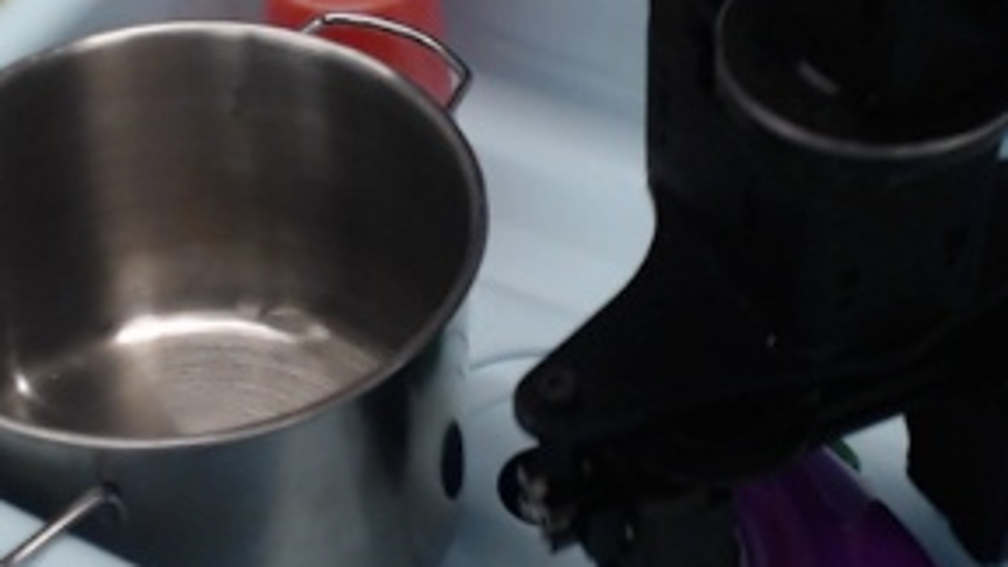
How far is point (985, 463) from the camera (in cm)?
33.7
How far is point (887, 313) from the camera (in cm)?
28.7
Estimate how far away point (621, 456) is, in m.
0.29
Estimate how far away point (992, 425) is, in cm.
33.0
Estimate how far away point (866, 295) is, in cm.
28.2
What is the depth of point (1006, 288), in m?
0.30
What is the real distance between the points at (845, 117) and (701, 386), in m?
0.05
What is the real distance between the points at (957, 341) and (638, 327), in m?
0.05
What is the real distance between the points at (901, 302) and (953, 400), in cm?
5.9
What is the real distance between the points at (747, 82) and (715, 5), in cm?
1.8
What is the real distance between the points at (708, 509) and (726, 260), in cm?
3.5
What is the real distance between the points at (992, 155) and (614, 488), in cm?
7.0
